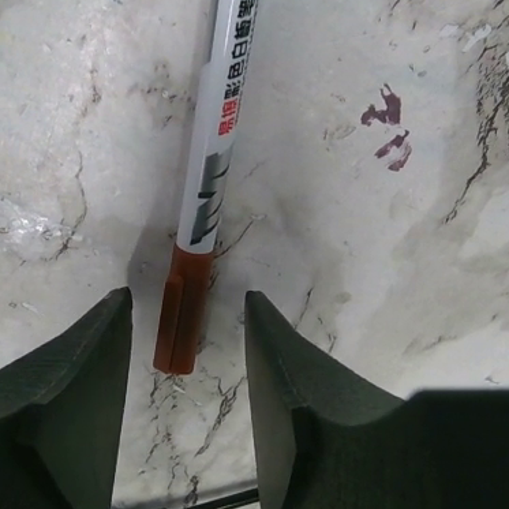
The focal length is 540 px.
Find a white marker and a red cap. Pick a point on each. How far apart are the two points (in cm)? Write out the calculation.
White marker: pixel (199, 238), depth ≈ 13.9 cm
Red cap: pixel (184, 302), depth ≈ 14.7 cm
Difference in the image plane ≈ 1.8 cm
Depth difference = 14.7 - 13.9 = 0.8 cm
Straight-line distance = sqrt(difference in the image plane^2 + depth difference^2) = sqrt(1.8^2 + 0.8^2) = 2.0 cm
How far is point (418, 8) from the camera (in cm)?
12.1
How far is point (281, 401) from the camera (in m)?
0.075
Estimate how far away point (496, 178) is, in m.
0.138
